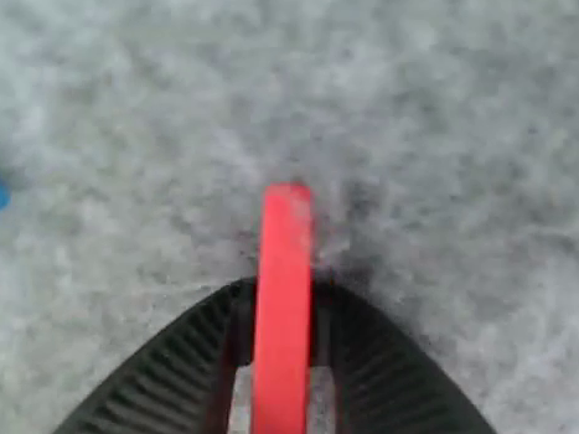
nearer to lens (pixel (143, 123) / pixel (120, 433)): Pixel (120, 433)
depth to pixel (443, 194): 0.122 m
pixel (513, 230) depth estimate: 0.125 m
